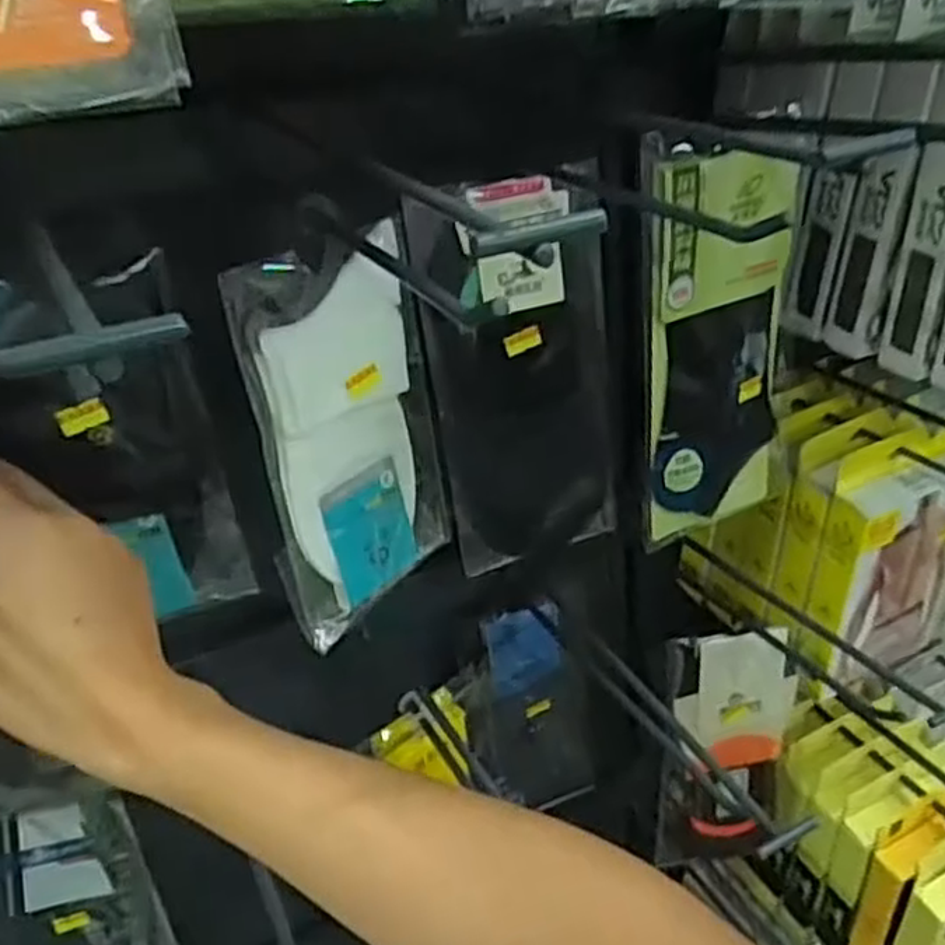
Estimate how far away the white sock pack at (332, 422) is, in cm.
48.3
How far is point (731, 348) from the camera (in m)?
0.55
